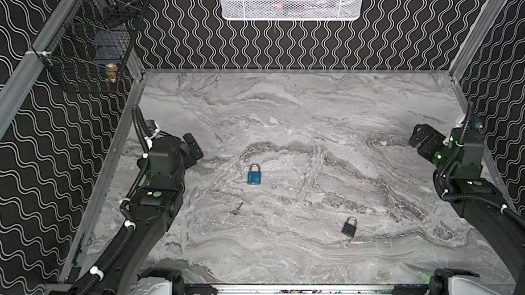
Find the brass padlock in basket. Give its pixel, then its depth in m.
(111, 68), 0.825 m
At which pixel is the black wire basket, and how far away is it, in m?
(99, 22), 1.012 m
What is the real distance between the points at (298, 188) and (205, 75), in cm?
54.7
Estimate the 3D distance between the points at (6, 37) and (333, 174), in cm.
83.1
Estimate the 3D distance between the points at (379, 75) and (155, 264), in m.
0.930
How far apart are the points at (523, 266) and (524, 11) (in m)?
0.749
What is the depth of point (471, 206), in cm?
59.1
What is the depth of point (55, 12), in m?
0.803
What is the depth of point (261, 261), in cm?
82.4
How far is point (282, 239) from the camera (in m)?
0.851
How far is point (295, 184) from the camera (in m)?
0.945
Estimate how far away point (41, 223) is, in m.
0.765
